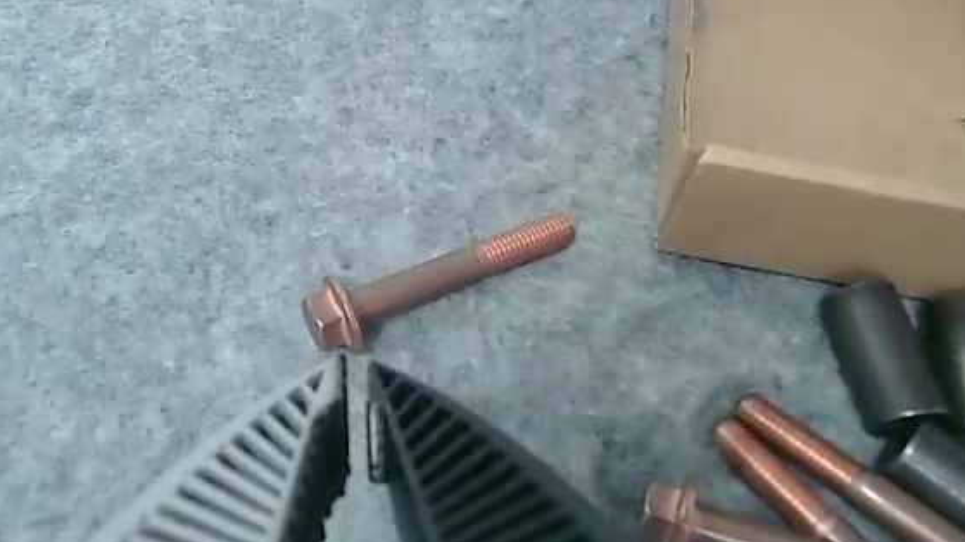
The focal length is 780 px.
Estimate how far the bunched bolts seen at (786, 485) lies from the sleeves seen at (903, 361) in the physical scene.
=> 40 millimeters.
